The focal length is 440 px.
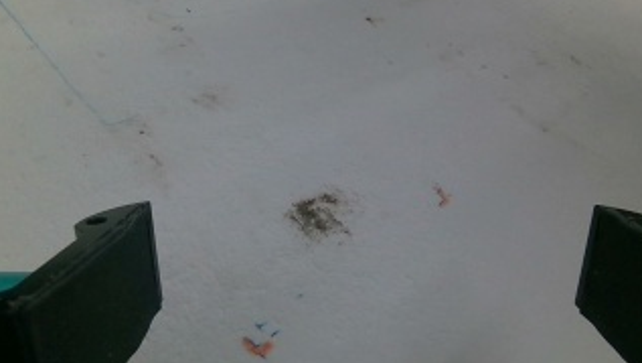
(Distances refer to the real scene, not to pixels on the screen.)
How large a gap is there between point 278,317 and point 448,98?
15.6cm

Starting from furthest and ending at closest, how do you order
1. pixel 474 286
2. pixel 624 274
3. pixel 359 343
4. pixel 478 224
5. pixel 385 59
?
pixel 385 59 > pixel 478 224 > pixel 474 286 > pixel 359 343 > pixel 624 274

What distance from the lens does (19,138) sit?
160 mm

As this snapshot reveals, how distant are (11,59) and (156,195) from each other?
0.095m

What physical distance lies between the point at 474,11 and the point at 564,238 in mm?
198

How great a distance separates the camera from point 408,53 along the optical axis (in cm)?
25.8

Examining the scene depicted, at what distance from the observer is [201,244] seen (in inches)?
5.80

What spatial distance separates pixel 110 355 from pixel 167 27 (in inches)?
7.52

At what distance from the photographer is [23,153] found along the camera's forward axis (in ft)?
0.511

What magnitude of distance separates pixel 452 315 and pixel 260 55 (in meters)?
0.153

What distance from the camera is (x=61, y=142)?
0.162 meters

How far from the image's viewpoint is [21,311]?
5.2cm

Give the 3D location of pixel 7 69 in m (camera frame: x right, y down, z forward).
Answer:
(-0.129, -0.046, 0.181)

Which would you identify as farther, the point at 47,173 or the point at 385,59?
the point at 385,59

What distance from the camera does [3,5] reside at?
0.683ft

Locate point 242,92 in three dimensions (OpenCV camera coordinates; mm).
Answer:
(-36, -41, 203)

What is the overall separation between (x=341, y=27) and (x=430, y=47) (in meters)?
0.056

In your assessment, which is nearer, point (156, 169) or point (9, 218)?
point (9, 218)

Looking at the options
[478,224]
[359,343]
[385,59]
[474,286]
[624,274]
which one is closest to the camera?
[624,274]

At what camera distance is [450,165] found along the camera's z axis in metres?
0.201

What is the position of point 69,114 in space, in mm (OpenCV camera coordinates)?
(-98, -26, 172)

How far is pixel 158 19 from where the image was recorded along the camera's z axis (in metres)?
0.227

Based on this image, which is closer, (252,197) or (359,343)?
(359,343)
